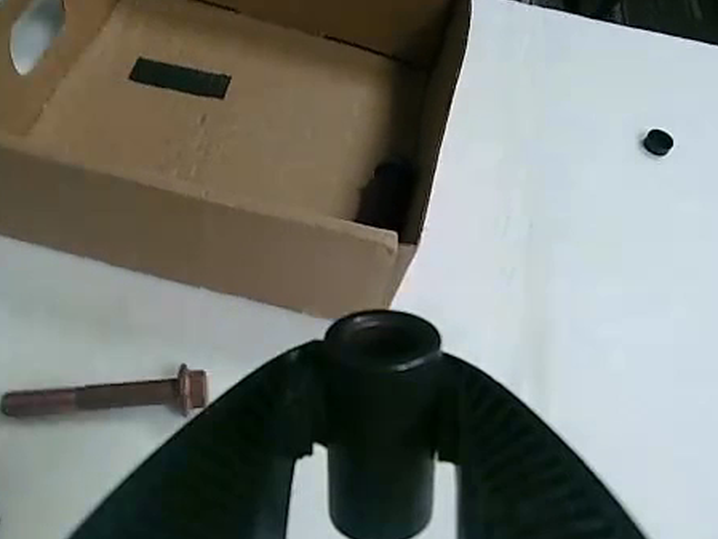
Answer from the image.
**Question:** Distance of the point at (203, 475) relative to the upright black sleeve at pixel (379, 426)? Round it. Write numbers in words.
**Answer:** four centimetres

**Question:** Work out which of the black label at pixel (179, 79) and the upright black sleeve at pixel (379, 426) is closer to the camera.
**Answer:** the upright black sleeve

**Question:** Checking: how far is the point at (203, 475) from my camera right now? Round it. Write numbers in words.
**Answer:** ten centimetres

